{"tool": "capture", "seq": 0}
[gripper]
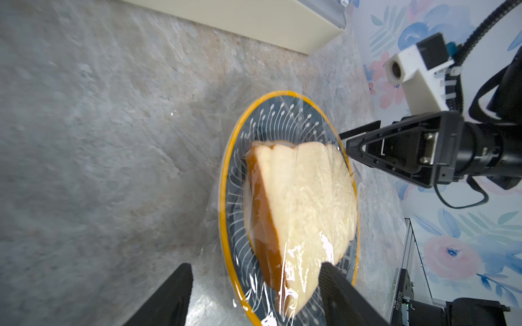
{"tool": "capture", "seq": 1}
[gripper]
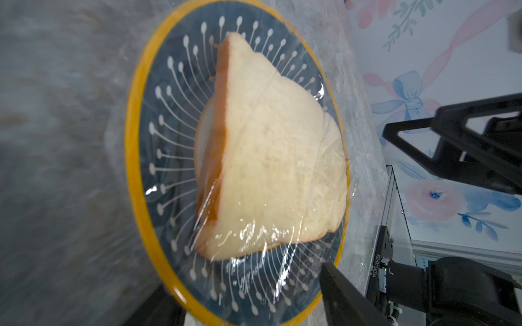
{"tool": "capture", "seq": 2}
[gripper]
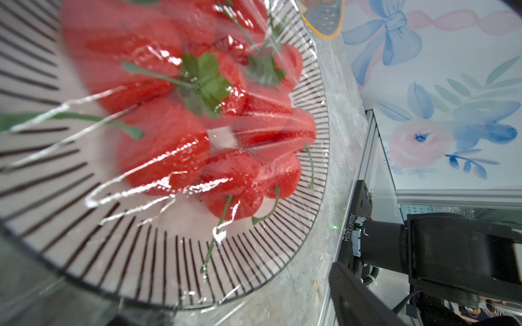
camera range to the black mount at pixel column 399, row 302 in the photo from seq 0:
37.9 cm.
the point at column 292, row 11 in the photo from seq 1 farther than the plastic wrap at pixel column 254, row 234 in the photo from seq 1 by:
13.6 cm.
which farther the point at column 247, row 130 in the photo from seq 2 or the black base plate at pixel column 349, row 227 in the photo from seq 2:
The black base plate at pixel column 349, row 227 in the photo from seq 2.
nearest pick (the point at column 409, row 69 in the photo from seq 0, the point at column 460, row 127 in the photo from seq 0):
The point at column 460, row 127 in the photo from seq 0.
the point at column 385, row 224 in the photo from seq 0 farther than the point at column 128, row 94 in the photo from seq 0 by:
31.0 cm.
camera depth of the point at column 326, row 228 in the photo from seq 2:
24.0 cm.
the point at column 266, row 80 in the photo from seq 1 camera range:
12.0 cm.
